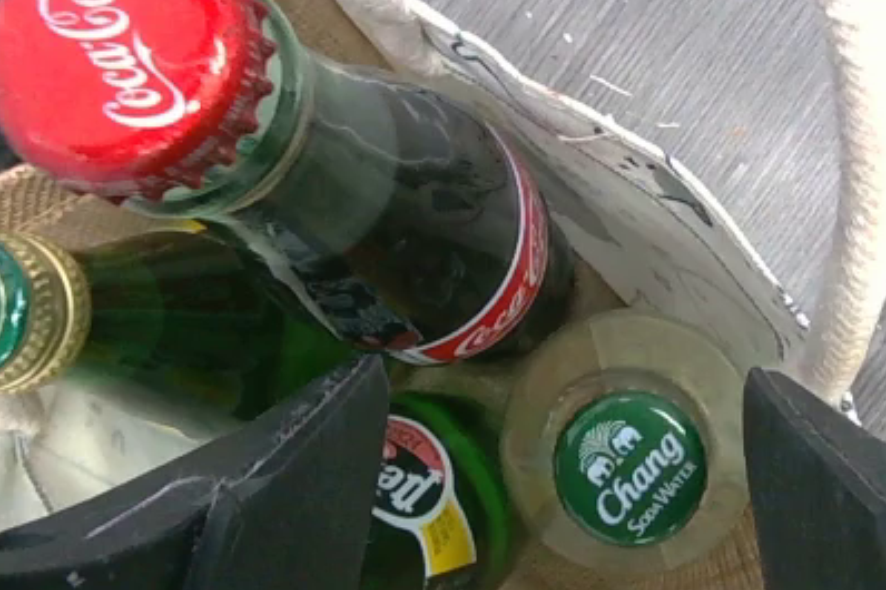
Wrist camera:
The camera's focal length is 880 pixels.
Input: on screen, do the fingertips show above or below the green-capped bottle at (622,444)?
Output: above
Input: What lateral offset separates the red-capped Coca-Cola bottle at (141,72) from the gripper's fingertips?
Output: 38mm to the left
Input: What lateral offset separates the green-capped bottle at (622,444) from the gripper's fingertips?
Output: 10mm to the right
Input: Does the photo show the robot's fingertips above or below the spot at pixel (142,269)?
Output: below
